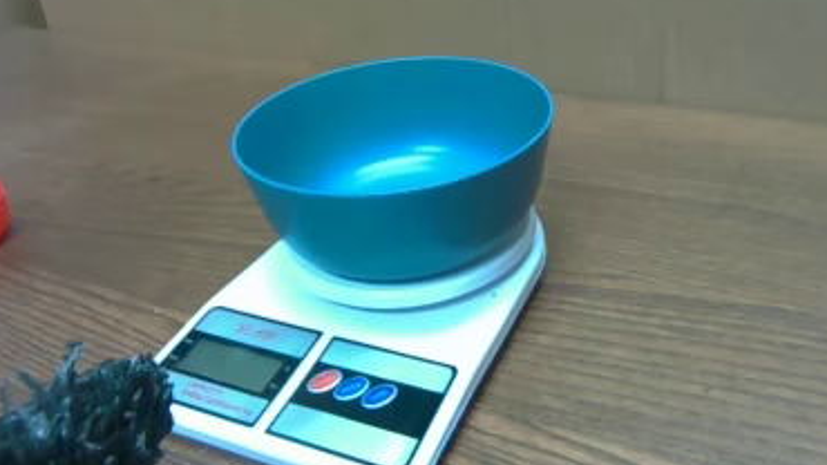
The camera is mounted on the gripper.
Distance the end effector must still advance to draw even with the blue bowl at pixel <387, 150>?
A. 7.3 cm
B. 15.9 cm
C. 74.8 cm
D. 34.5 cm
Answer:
D
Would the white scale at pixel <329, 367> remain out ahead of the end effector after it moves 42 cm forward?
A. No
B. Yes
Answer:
A
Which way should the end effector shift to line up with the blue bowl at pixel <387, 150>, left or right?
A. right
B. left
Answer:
B
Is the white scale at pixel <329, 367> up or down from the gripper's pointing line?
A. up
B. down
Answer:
B
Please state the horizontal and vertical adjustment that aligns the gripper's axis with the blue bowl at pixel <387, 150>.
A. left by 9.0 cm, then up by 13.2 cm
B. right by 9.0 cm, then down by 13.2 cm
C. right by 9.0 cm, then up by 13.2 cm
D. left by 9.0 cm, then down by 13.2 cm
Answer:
D
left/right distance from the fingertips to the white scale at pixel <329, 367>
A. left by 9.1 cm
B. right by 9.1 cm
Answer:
A
